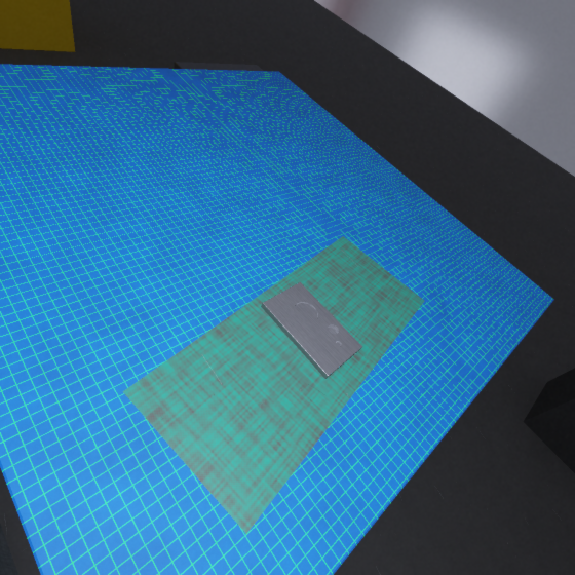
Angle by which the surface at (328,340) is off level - 0 deg
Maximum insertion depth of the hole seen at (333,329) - 1 cm
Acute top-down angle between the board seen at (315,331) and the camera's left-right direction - 47 deg
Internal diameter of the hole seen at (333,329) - 2 cm
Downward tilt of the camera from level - 47 deg
